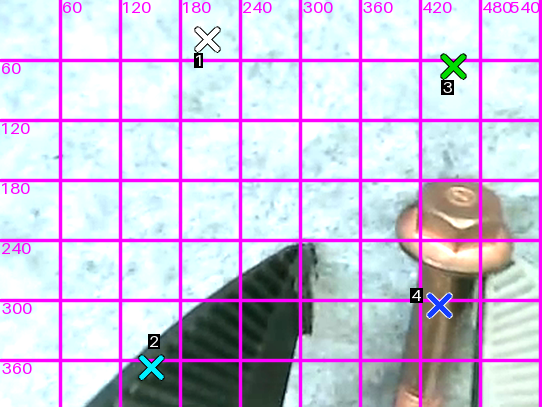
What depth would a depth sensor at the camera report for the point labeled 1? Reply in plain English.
4.5 inches.
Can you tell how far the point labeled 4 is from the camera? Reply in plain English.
Approximately 4.6 inches.
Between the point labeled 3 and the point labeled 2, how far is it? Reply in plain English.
Roughly 3.0 inches.
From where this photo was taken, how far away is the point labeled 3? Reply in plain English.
4.4 inches from the camera.
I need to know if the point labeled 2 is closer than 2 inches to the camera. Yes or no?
no
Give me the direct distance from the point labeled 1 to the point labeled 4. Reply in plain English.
Just about 2.7 inches.
